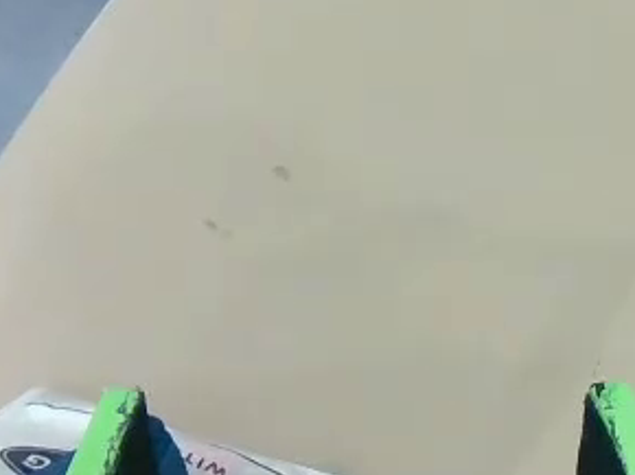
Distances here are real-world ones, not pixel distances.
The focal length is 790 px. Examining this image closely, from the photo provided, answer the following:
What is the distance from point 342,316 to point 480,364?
10.0 cm

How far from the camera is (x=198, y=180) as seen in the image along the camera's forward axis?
55.6 cm

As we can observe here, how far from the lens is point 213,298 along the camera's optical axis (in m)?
0.54

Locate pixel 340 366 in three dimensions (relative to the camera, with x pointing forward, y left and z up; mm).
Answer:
(531, -15, -88)

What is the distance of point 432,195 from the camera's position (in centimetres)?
54.4

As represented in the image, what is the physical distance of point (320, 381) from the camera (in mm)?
531

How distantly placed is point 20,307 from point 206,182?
0.17 metres

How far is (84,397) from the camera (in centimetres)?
53.9

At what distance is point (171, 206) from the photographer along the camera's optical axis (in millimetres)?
555

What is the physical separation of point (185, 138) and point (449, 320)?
22.8cm

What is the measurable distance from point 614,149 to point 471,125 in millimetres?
106

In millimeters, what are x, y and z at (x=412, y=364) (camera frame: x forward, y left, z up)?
(528, -64, -87)

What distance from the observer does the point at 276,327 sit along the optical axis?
1.765ft

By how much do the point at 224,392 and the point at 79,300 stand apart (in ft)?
0.41

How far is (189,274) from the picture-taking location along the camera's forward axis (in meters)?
0.55

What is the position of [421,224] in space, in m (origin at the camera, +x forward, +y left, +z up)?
(0.542, -0.072, 0.009)

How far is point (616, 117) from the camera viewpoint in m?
0.54

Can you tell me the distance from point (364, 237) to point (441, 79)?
0.418ft
